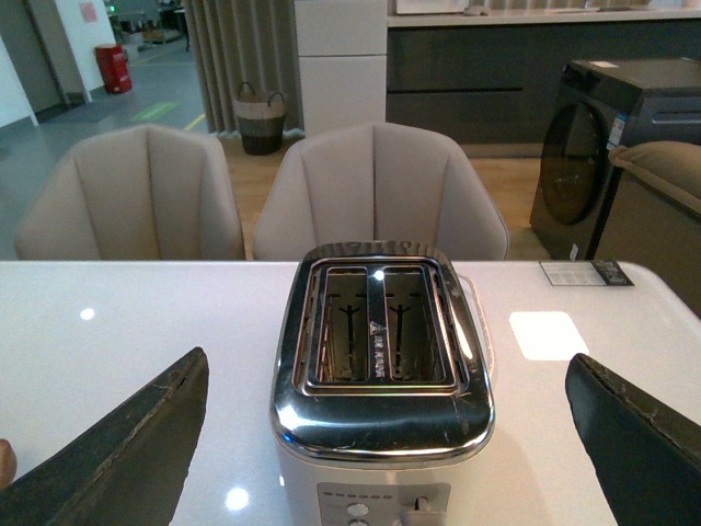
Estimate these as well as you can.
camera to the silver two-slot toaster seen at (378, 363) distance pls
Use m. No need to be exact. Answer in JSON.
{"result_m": 0.31}
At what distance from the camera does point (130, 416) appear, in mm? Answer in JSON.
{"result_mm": 75}
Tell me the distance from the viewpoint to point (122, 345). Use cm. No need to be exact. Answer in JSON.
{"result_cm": 62}
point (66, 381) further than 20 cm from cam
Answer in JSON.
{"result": true}
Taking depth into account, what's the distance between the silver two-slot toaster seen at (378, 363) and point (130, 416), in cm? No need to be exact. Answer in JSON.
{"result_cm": 25}
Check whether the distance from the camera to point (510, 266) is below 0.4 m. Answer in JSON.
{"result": false}
